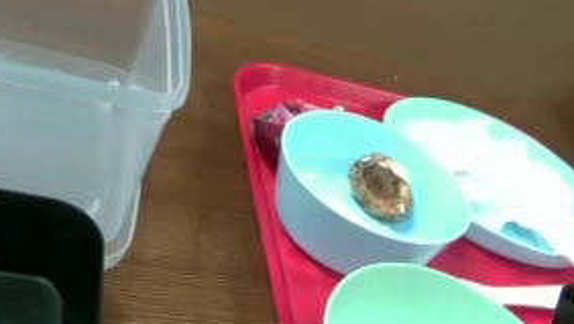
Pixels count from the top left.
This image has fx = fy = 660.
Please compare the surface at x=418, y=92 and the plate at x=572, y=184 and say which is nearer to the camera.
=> Closer: the plate at x=572, y=184
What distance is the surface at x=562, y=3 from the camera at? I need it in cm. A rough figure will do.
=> Maybe 67 cm.
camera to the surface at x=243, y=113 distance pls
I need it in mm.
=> Around 480 mm.
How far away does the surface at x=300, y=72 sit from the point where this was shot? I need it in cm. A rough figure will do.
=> Approximately 54 cm.
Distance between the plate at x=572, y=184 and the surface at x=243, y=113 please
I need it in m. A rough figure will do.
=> Just about 0.27 m.
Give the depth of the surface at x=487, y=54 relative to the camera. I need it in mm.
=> 691 mm or so.
